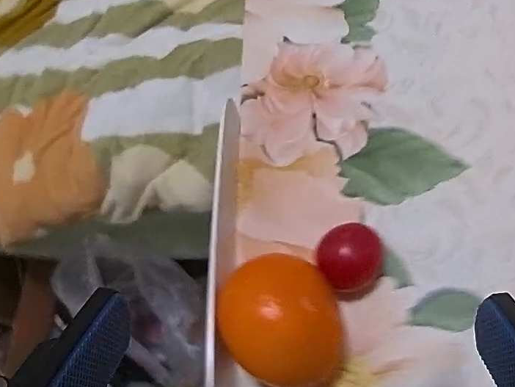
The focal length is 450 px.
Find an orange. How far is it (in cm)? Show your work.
Position in the image: (277, 311)
Opposite edges: (219, 334), (339, 311)
Span in pixels = sqrt((339 - 219)^2 + (334 - 311)^2) = 122 px
Physical span: about 4.8 cm
Distance = focal length * physical span / span in pixels = 450 * 4.8 / 122 = 17.7 cm
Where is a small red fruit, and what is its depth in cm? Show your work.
Position in the image: (351, 255)
Opposite edges: (333, 229), (370, 286)
Span in pixels = sqrt((370 - 333)^2 + (286 - 229)^2) = 68 px
Physical span: about 3.2 cm
Distance = focal length * physical span / span in pixels = 450 * 3.2 / 68 = 21.2 cm
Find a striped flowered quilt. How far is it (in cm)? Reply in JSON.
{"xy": [61, 79], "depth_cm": 59.7}
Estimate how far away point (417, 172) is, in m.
0.242
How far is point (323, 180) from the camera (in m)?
0.246
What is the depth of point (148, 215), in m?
0.545
